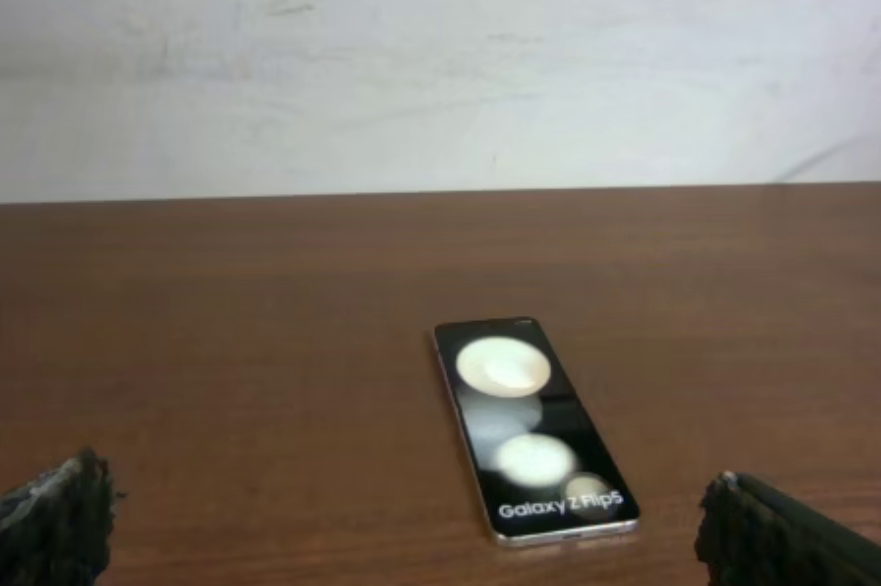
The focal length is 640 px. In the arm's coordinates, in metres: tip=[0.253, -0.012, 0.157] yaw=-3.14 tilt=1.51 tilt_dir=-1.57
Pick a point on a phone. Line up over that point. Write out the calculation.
Phone: pixel (557, 498)
Spot straight below the gripper: below the image
Offset right in the image ≈ 0.063 m
Offset up in the image ≈ 0.144 m
Image right, in the arm's axes = (cos(yaw), sin(yaw)) = (cos(-3.14), sin(-3.14)) = (-1.000, -0.002)
Image up, in the arm's axes = (-sin(yaw), cos(yaw)) = (0.002, -1.000)
Move = offset right · image right + offset up · image up = 0.063 · (-1.000, -0.002) + 0.144 · (0.002, -1.000) = (-0.063, -0.144) m
Target = tip + move = (0.253, -0.012) + (-0.063, -0.144) = (0.190, -0.156) m
Length of the move = √((-0.063)² + (-0.144)²) = 0.157 m
Lined up already (within 0.02 m)? 0.157 ≥ 0.02, so no
